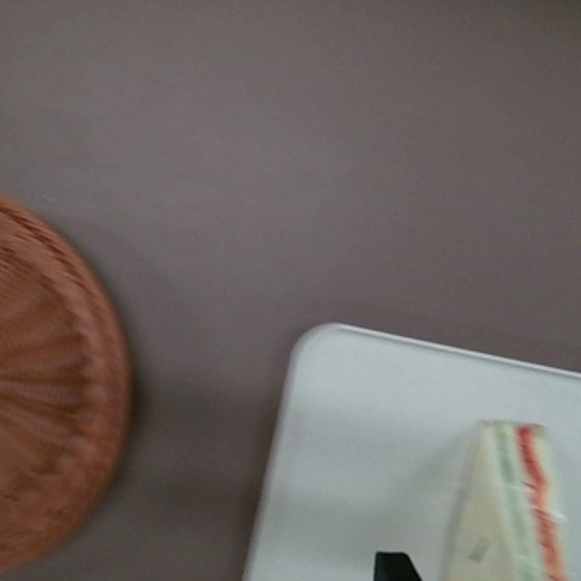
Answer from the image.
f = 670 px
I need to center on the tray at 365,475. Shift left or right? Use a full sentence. Measured against the claw, the tray at 365,475 lies right.
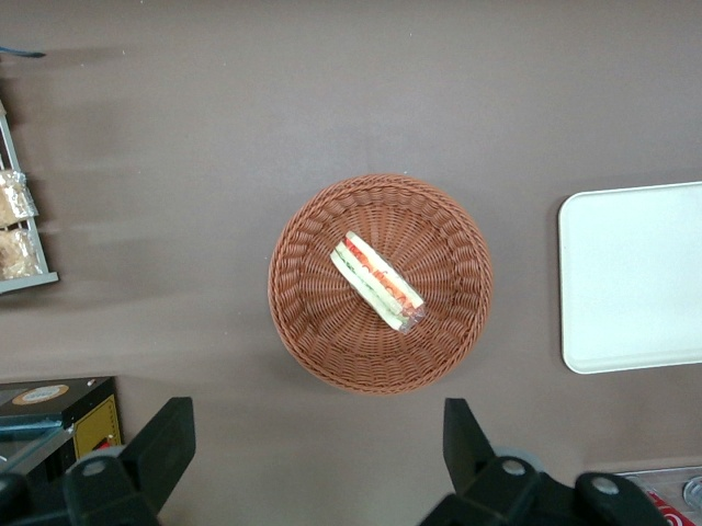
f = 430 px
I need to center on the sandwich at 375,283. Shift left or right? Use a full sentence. Measured against the claw, the sandwich at 375,283 lies right.
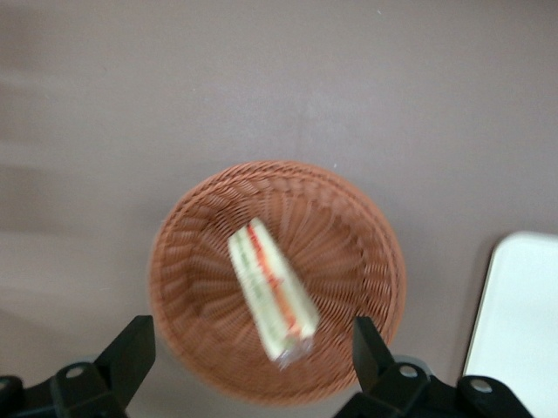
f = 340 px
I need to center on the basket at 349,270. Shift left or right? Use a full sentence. Measured against the claw, the basket at 349,270 lies right.
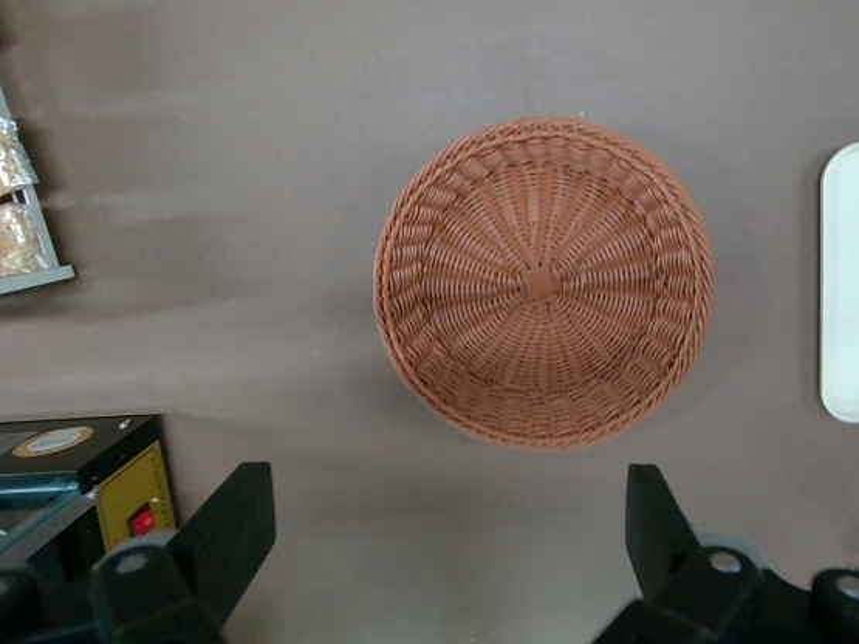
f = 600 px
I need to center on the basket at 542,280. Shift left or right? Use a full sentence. Measured against the claw, the basket at 542,280 lies right.
